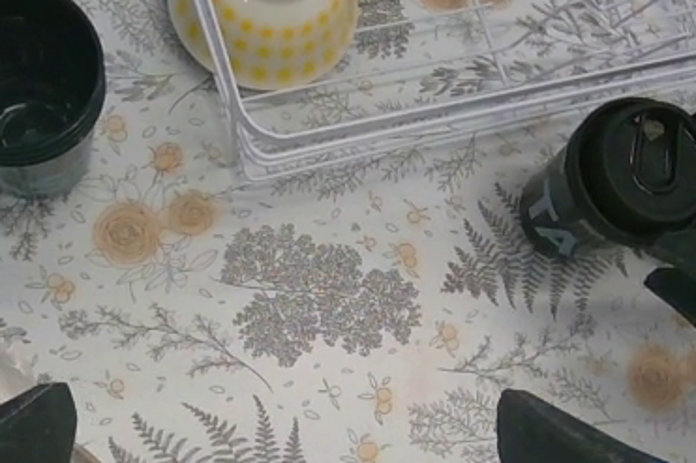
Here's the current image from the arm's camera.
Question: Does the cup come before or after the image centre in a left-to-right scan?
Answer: Before.

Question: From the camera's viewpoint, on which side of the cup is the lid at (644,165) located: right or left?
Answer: Right.

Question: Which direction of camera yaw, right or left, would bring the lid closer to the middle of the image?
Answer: Right.

